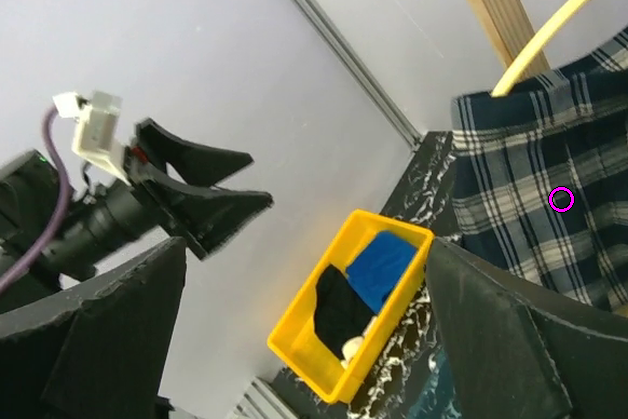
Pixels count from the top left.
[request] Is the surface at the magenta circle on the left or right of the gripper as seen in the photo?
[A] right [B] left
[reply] A
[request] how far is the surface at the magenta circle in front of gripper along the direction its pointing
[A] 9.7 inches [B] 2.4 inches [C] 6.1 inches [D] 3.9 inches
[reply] C
